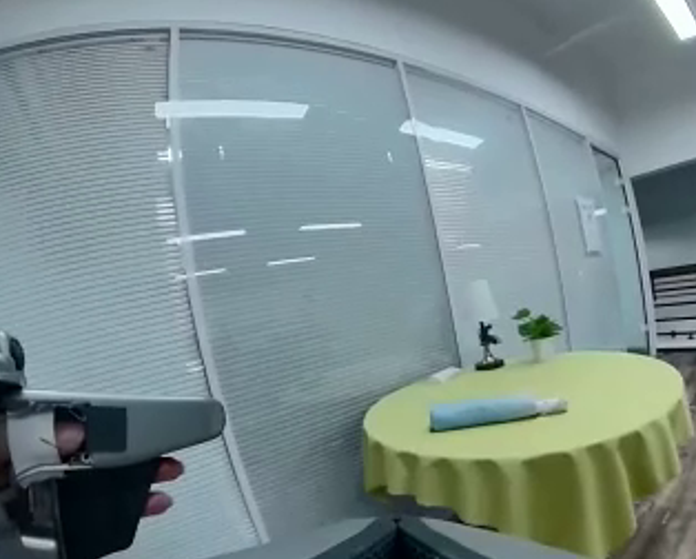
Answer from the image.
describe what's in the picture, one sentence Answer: A round table with a yellow-green cloth holds a light blue rolled-up item, a small lamp and a potted plant, next to a glass partition with blinds, with part of a gripper and someone's fingers at the left.
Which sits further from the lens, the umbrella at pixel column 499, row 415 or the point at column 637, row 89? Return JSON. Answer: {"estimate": "point at column 637, row 89"}
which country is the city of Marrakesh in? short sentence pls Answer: Marrakesh is in Morocco.
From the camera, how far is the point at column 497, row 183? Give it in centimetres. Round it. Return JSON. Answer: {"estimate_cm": 194}
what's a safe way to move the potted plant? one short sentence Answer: Grip it by the pot rather than the leaves and keep it upright.
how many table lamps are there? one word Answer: One
